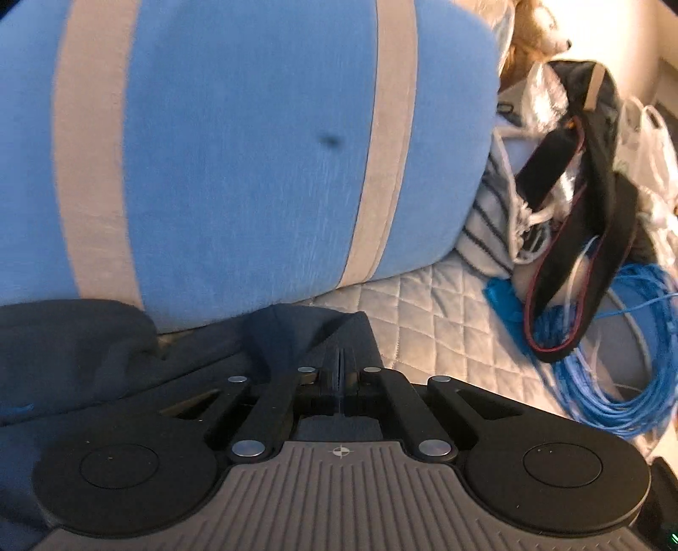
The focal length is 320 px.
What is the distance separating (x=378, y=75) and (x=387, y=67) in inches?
0.46

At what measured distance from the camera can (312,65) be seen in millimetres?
169

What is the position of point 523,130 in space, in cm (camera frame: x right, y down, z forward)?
(24.4, -19.9, 32.7)

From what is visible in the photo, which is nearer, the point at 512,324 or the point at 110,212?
the point at 110,212

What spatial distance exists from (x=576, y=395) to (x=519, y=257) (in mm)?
206

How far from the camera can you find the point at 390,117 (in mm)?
223

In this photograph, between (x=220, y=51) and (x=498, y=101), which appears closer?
(x=220, y=51)

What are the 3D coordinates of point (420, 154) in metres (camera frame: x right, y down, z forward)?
(0.073, -0.115, 0.261)

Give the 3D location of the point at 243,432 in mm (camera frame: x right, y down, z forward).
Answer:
(-22, 35, 63)

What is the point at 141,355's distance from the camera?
163 mm

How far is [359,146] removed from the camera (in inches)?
8.75

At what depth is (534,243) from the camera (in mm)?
362

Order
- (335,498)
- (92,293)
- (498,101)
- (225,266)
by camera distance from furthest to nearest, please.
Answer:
(498,101), (225,266), (92,293), (335,498)

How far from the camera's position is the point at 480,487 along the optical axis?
4.4 centimetres

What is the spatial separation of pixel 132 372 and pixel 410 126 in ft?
0.909

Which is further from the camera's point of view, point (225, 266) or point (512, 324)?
point (512, 324)

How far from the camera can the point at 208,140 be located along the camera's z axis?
0.521 ft

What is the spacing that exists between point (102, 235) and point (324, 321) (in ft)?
0.507

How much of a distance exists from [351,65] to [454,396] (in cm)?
21.3

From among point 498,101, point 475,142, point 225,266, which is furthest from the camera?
point 498,101

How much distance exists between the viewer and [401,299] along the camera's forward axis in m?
0.331

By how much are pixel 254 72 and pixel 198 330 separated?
0.180 meters

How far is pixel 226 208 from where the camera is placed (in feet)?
0.617
